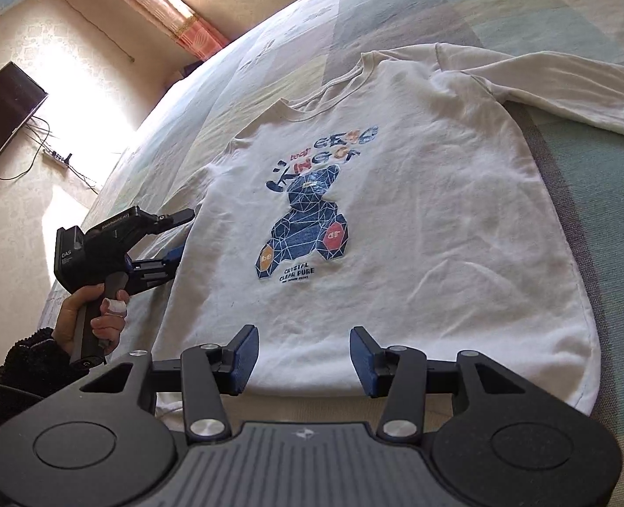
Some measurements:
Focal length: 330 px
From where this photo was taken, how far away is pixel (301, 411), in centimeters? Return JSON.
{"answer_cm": 21.7}

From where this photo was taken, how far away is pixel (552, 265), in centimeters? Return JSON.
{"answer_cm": 16.2}

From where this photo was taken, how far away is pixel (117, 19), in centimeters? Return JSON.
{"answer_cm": 185.9}

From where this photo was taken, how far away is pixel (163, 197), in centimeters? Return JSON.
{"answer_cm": 60.5}

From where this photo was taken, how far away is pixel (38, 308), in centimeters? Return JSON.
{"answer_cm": 131.0}

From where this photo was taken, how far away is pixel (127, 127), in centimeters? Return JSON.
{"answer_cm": 202.6}

